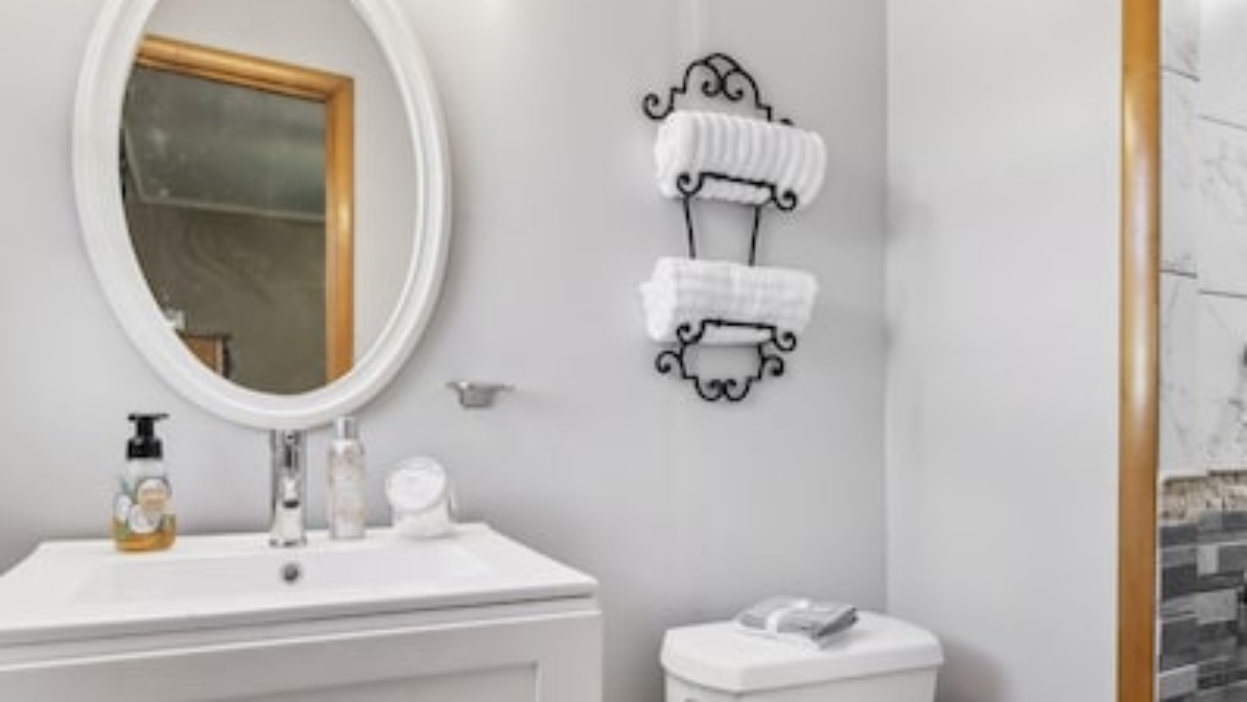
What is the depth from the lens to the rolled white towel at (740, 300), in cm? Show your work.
Edge pixels: (640, 299), (816, 299)
Actual span parallel to the image plane ≈ 32.6 cm
Span in pixels = 816 - 640 = 176 px
Focal length ≈ 880 px
Depth = focal length · actual span / span in pixels = 880 · 32.6 / 176 = 163.0 cm
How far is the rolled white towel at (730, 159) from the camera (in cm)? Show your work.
Edge pixels: (653, 150), (828, 166)
Actual span parallel to the image plane ≈ 32.8 cm
Span in pixels = √((828 - 653)² + (166 - 150)²) = 176 px
Depth = focal length · actual span / span in pixels = 880 · 32.8 / 176 = 164.0 cm
